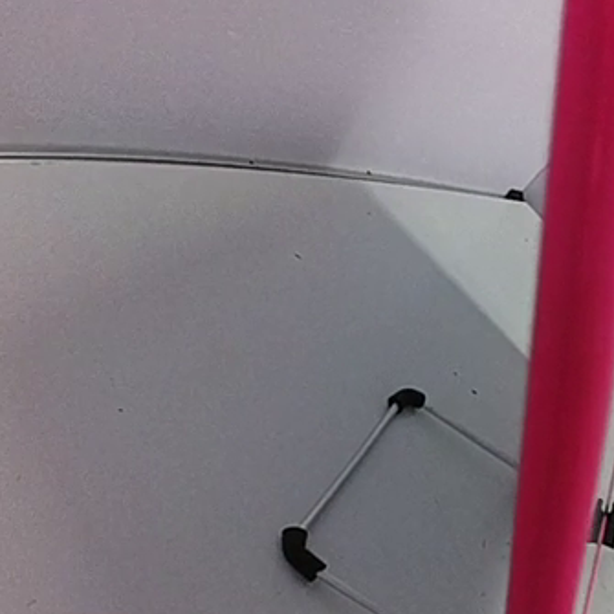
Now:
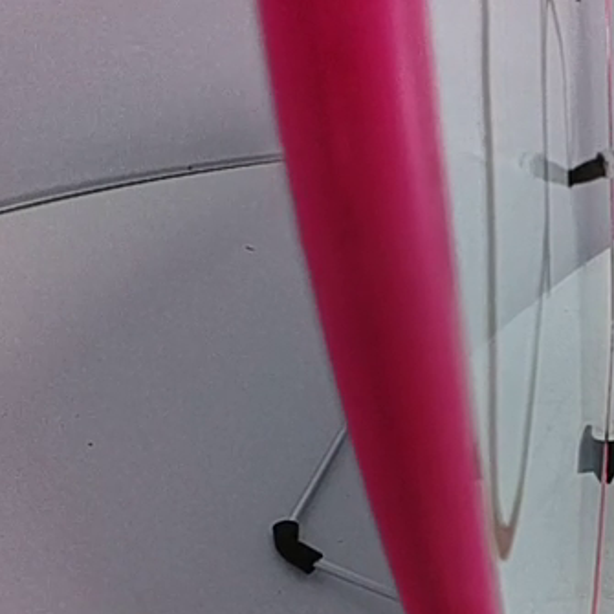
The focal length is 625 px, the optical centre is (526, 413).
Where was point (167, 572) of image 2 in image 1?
[175, 551]
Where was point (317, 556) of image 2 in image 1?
[321, 566]
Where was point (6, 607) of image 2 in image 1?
[11, 549]
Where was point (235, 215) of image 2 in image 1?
[289, 220]
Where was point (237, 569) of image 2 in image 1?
[242, 562]
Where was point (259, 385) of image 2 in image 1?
[288, 391]
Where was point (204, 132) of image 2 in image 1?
[273, 131]
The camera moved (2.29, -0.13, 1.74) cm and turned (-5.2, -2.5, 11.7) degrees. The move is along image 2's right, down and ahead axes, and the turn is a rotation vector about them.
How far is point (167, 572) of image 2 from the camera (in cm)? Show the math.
Same point in image 1: (175, 551)
Lens distortion: too large to triangulate
Depth ≈ 21.6 cm
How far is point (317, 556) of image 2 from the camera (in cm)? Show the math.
Same point in image 1: (321, 566)
Lens distortion: too large to triangulate
Depth ≈ 25.5 cm
